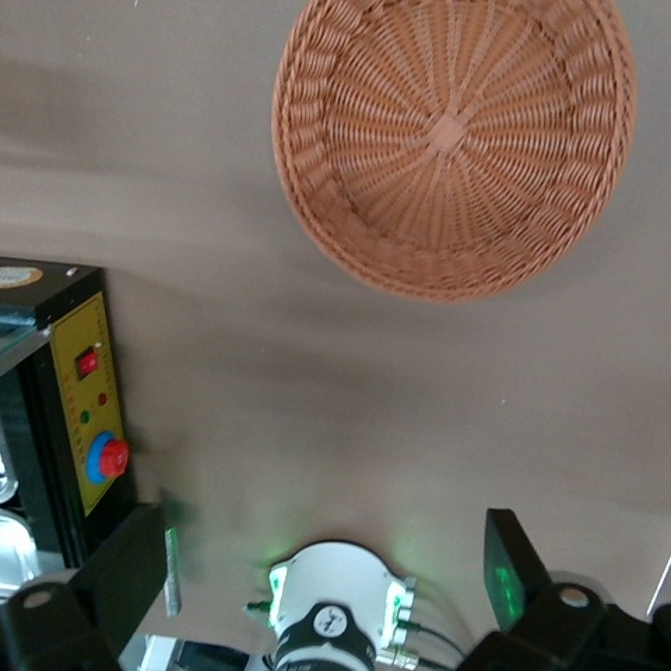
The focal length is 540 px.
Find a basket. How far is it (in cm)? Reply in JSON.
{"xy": [452, 133], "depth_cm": 48.0}
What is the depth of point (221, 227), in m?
0.54
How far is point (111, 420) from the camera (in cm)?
61.2
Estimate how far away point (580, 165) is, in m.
0.47
